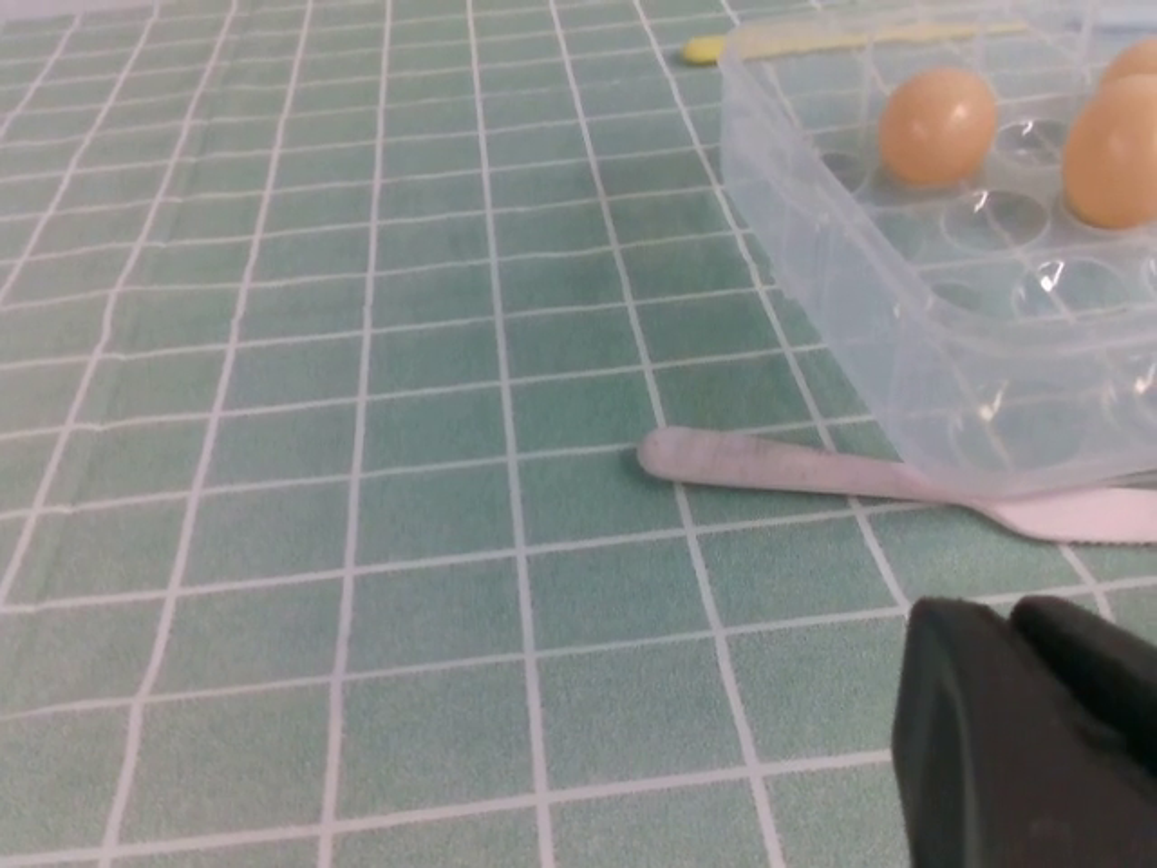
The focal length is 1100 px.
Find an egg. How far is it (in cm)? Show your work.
Location: (939, 122)
Edges: (937, 67), (937, 188)
Apparent size = 188 - 67 = 121 px
Actual size ≈ 4.7 cm
Depth = focal length × actual size / apparent size = 1100 × 4.7 / 121 = 42.7 cm
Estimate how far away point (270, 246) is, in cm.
44.5
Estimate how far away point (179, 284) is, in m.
0.428
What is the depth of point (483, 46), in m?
0.600
